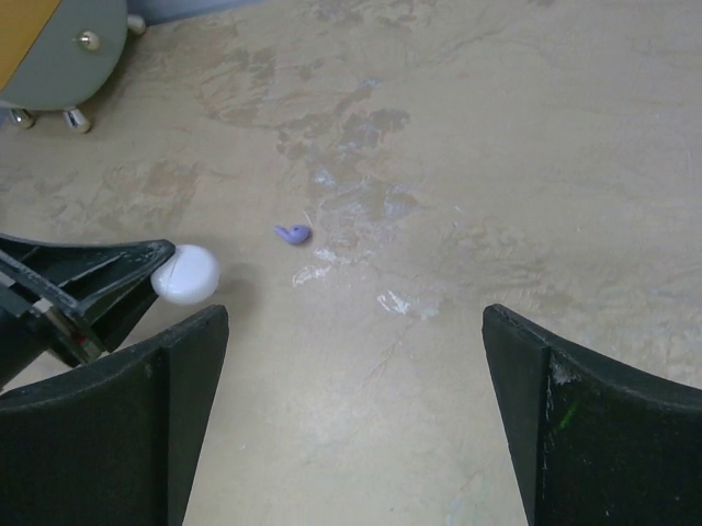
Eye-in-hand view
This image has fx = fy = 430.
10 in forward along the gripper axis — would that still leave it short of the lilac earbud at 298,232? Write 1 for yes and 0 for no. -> 0
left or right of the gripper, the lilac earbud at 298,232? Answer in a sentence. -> With respect to the fingers, the lilac earbud at 298,232 is located on the left.
